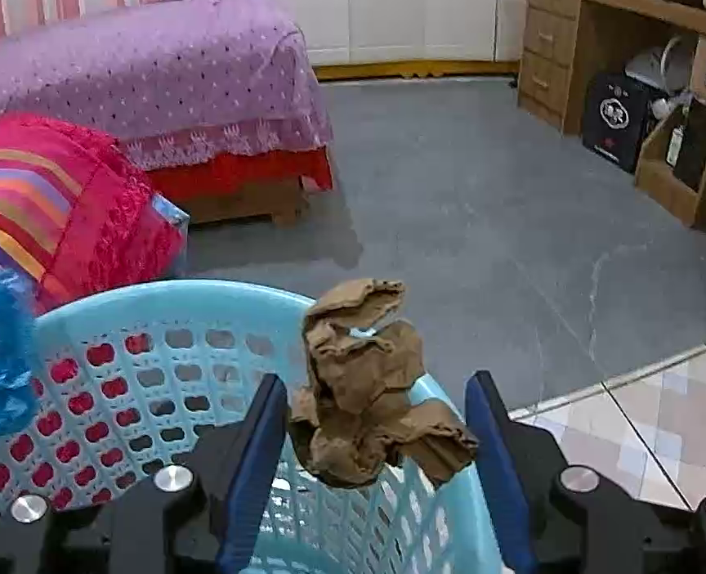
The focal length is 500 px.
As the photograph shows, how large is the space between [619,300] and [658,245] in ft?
1.03

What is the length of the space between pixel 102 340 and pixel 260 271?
88.6cm

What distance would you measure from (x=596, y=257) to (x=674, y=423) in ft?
1.69

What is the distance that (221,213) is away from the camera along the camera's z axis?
1.21m

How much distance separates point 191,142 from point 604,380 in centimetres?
96.5

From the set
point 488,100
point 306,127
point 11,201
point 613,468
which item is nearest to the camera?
point 11,201

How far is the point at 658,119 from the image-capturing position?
138.4 cm

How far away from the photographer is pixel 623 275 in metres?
1.07

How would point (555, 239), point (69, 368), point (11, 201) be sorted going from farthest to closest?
point (555, 239) > point (11, 201) > point (69, 368)

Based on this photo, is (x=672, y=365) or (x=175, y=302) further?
(x=672, y=365)

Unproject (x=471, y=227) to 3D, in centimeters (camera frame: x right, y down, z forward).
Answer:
(30.3, -15.0, 125.6)

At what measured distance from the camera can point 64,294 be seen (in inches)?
14.32

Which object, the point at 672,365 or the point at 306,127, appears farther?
the point at 306,127

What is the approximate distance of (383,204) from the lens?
4.467 feet

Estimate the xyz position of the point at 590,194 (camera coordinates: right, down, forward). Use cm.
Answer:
(72.2, -27.5, 139.6)

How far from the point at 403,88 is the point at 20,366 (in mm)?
2333

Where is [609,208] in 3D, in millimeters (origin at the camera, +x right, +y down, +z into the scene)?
(756, -224, 1335)

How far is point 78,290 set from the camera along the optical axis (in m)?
0.38

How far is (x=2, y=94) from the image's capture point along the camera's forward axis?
0.88 metres

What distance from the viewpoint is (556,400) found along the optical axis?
80.3 centimetres

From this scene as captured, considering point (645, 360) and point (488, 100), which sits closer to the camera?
point (645, 360)

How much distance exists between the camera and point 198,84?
3.151 feet

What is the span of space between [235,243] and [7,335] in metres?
1.07
